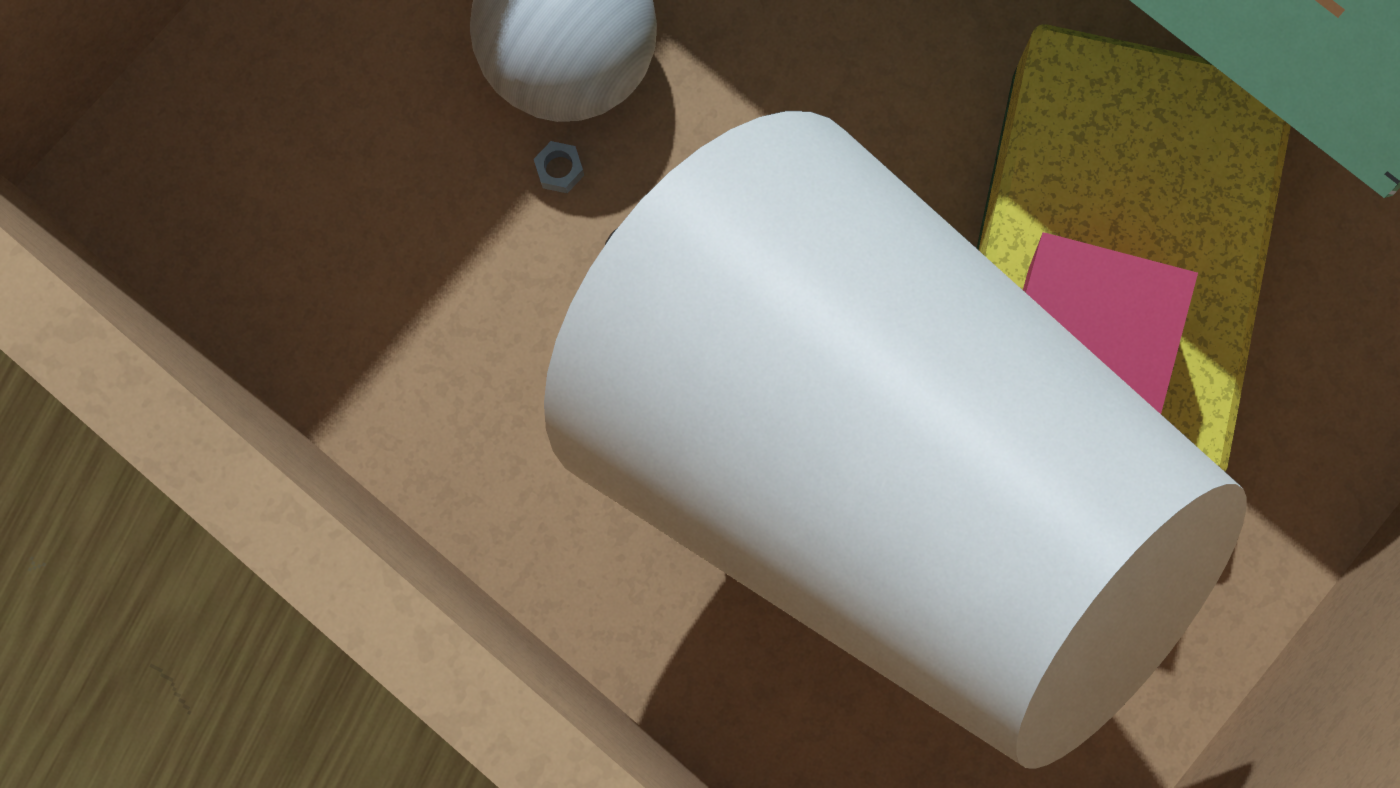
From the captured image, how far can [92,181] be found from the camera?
42.4cm

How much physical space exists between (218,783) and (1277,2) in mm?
263

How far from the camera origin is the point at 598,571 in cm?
40.9

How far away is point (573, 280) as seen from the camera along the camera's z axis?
0.419m

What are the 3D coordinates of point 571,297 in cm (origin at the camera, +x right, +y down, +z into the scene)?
(-2.8, -2.1, 41.9)

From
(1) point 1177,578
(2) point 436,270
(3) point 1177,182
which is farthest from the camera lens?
(2) point 436,270

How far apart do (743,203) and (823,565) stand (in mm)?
61

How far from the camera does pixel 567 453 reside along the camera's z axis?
0.338 meters

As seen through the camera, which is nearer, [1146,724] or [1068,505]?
[1068,505]

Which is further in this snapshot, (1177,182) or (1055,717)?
(1177,182)

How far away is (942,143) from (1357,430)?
109 mm

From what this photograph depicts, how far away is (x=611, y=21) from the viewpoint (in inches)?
15.43

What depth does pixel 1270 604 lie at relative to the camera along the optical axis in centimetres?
40.6

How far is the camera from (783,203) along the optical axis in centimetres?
31.5

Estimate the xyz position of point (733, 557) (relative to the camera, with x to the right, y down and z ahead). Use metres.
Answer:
(0.006, 0.027, 0.319)

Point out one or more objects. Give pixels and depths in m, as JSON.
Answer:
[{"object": "cup", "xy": [886, 438], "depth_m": 0.295}]

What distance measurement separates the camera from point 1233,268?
38.8cm

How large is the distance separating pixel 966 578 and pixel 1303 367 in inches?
6.26
